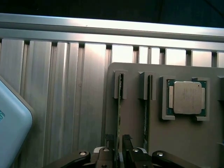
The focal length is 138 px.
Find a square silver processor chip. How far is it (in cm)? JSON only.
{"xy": [187, 98], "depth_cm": 17.9}
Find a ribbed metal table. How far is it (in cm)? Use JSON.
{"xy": [69, 87], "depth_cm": 19.9}
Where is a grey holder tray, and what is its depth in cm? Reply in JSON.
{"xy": [133, 87], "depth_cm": 19.3}
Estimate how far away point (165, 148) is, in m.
0.188
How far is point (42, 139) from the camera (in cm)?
19.4
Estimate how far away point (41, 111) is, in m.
0.195
